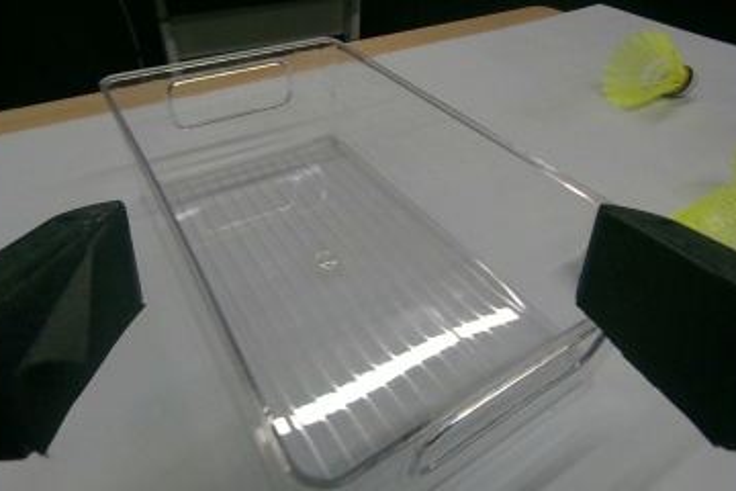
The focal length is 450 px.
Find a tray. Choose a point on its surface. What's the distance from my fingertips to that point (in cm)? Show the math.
Where the fingertips would meet: at (357, 226), depth ≈ 10.8 cm
Tray: at (338, 193), depth ≈ 30.5 cm
Ahead = object depth − fingertip depth = 30.5 − 10.8 = 19.7 cm
Right of the fingertips ≈ -0.4 cm
Down from the fingertips ≈ -3.1 cm
Distance = √(ahead² + right² + down²) = √(19.7² + (-0.4)² + (-3.1)²) = 19.9 cm
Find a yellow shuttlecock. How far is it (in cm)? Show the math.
Position in the image: (649, 76)
Edges: (635, 35), (652, 98)
Apparent span = √((652 − 635)² + (98 − 35)²) = 65 px
True span ≈ 5.8 cm
Distance from the camera = focal length × true span ÷ apparent span = 450 × 5.8 ÷ 65 = 40.2 cm
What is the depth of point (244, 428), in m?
0.184
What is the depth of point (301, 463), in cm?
17.4
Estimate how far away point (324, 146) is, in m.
0.353
